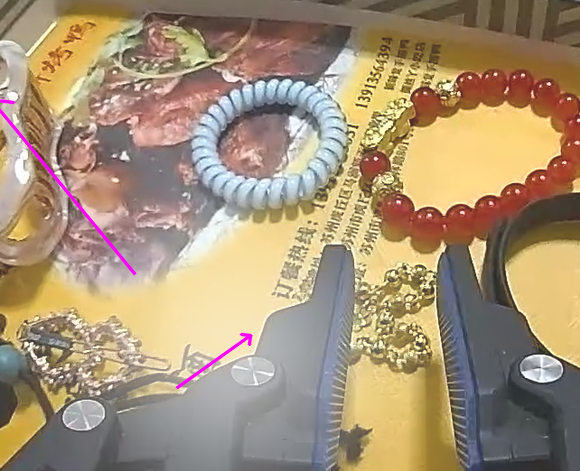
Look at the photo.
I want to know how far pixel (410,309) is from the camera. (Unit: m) Around 0.156 m.
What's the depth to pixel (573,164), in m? Around 0.157 m.
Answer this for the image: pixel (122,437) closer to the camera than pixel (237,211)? Yep.
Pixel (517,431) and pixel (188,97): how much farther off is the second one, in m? Around 0.139 m.
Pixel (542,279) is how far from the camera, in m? Around 0.150 m.
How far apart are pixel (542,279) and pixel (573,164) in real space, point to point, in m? Around 0.039 m.
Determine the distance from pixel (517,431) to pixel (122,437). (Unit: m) Around 0.058 m.
